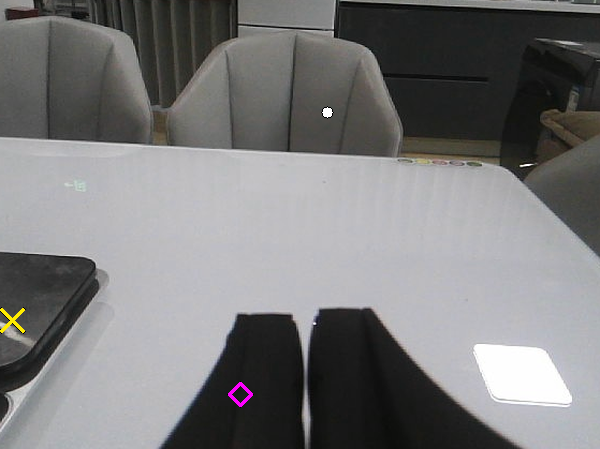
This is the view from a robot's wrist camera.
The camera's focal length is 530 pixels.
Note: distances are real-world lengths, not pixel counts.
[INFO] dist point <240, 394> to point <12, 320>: 35 centimetres
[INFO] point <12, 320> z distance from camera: 37 centimetres
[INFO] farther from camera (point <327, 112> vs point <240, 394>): Point <327, 112>
